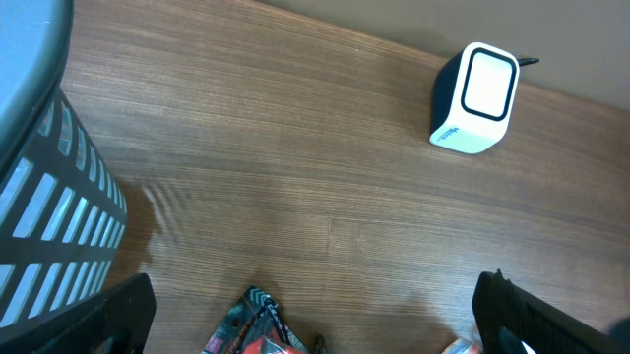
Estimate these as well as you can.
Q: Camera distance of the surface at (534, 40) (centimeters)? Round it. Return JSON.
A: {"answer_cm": 46}
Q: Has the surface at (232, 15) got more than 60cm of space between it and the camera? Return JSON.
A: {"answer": false}
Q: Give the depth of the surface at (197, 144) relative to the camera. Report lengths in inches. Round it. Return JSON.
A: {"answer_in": 14}
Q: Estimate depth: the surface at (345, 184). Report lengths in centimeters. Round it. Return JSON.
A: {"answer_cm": 40}
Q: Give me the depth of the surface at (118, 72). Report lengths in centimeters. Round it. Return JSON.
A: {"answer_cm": 36}
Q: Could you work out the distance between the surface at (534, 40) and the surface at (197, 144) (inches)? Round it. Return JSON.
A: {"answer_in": 19}
